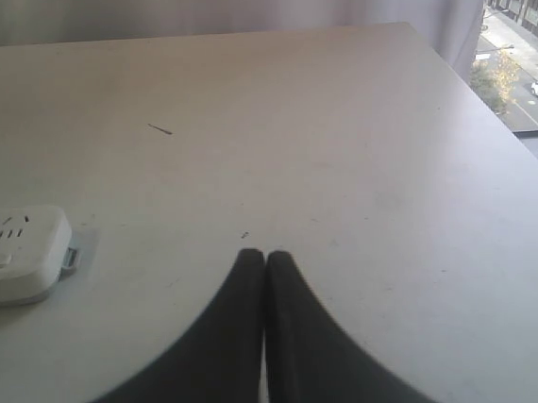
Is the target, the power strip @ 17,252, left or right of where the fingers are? left
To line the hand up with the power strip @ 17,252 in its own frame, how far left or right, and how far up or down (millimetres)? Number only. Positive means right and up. [-158, -94]
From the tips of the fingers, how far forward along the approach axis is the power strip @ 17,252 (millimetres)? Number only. 164
